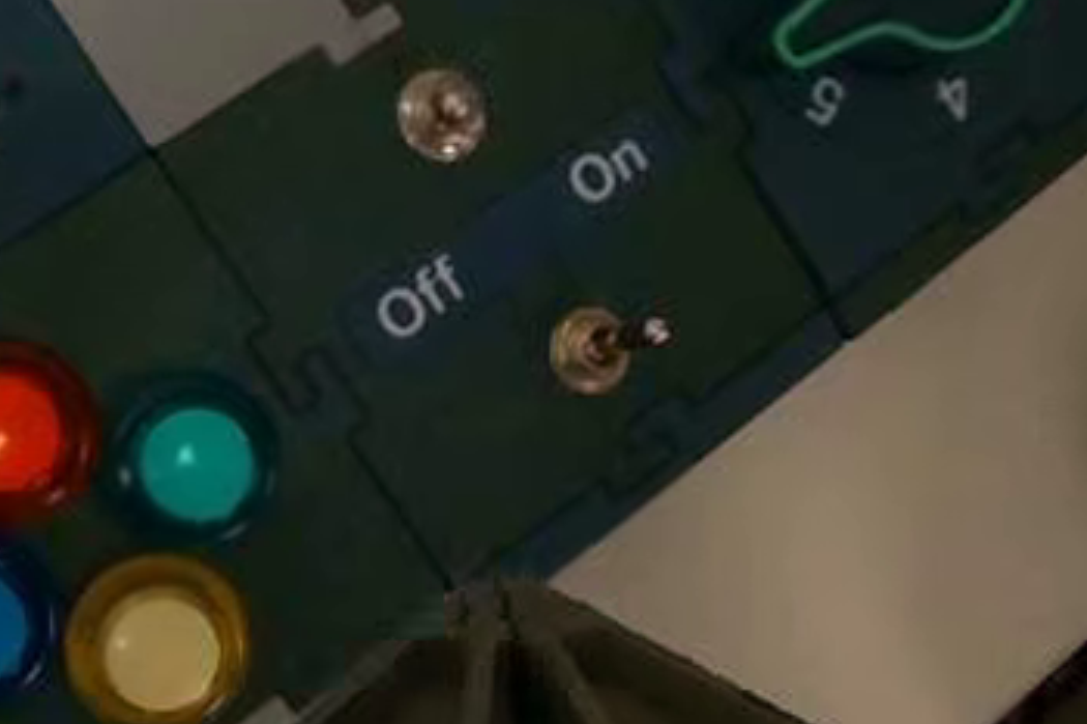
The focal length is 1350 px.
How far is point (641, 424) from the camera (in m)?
0.269
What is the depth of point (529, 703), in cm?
12.4
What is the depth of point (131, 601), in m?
0.235
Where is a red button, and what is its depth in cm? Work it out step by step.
Pixel: (4, 414)
Endpoints: (1, 343), (1, 523)
Size in the image = 523 - 343 = 180 px
Real size ≈ 3.1 cm
Depth = focal length · real size / size in the image = 1350 · 3.1 / 180 = 23.2 cm
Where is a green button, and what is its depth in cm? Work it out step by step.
Pixel: (194, 452)
Endpoints: (135, 466), (259, 466)
Size in the image = 259 - 135 = 124 px
Real size ≈ 2.1 cm
Depth = focal length · real size / size in the image = 1350 · 2.1 / 124 = 22.9 cm
